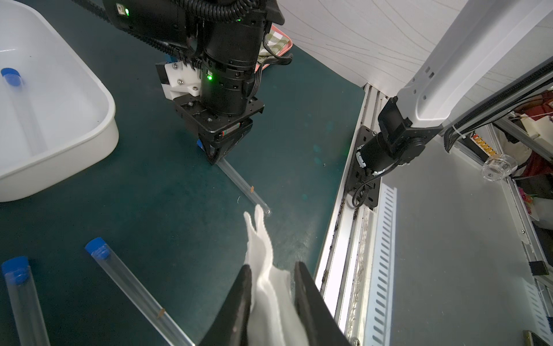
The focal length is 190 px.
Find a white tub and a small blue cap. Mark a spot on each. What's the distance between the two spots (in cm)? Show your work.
White tub: at (72, 100), depth ≈ 28.2 cm
Small blue cap: at (96, 246), depth ≈ 21.1 cm
Offset in the image plane ≈ 20.0 cm
Depth offset = 28.2 − 21.1 = 7.1 cm
Total distance = √(offset in the image plane² + depth offset²) = √(20.0² + 7.1²) = 21.2 cm
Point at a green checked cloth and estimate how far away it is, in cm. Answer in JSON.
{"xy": [277, 41], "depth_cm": 52.4}
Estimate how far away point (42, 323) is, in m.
0.180
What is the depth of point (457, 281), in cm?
36.6
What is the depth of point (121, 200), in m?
0.247
